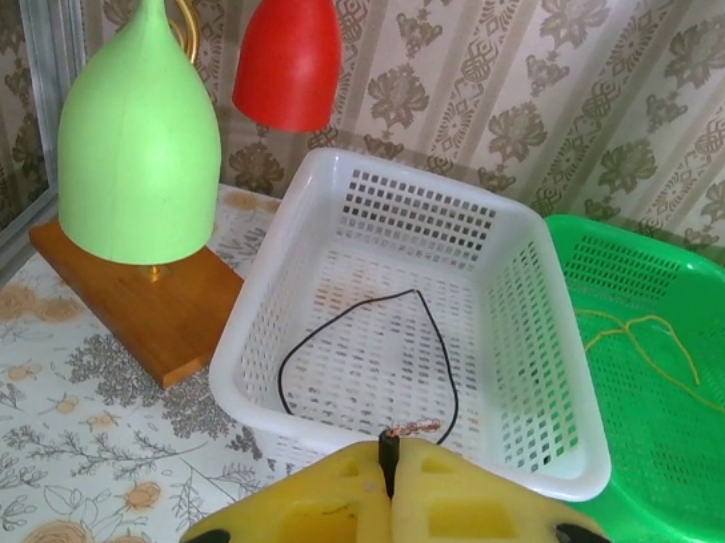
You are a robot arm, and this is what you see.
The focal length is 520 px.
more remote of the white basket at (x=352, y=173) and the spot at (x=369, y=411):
white basket at (x=352, y=173)
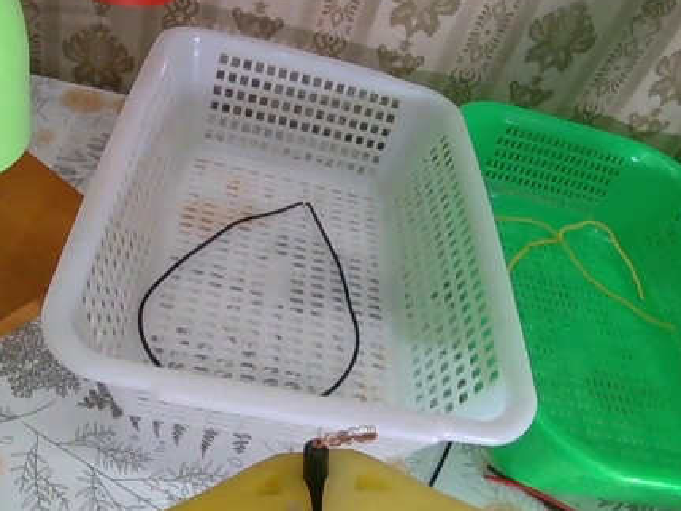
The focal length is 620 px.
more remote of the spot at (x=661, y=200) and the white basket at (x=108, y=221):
spot at (x=661, y=200)
